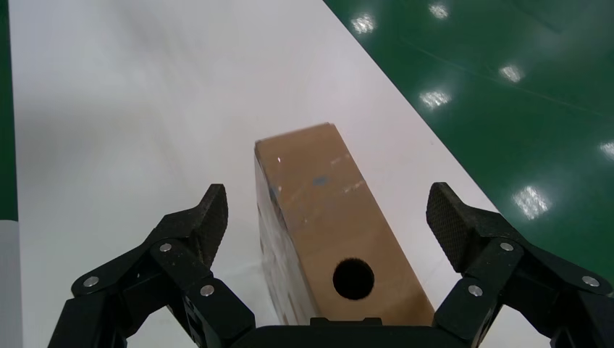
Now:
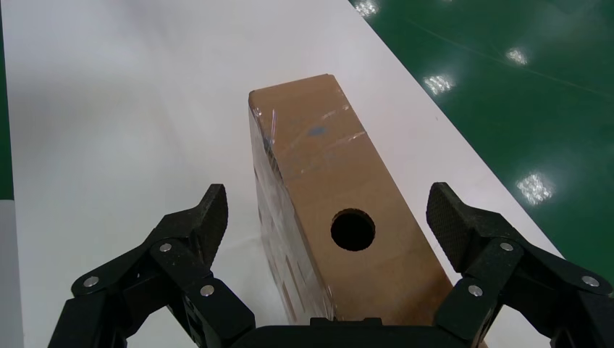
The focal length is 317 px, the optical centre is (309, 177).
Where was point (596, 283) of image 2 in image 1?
on the gripper
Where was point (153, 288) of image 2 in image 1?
on the gripper
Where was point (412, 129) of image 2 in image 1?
[408, 151]
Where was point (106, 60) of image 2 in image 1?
[110, 85]
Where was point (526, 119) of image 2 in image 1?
[519, 138]
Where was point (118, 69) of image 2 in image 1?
[121, 93]
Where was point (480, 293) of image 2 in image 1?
on the gripper
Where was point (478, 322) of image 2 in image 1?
on the gripper
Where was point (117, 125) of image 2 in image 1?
[121, 150]
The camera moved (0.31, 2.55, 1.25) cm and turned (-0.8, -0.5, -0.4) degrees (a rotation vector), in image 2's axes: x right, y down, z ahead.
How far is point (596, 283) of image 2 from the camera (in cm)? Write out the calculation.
Same point in image 1: it moves with the camera, so can't triangulate
Depth by eye ≈ 8.5 cm
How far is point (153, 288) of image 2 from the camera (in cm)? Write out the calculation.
Same point in image 1: it moves with the camera, so can't triangulate
Depth by eye ≈ 9.6 cm
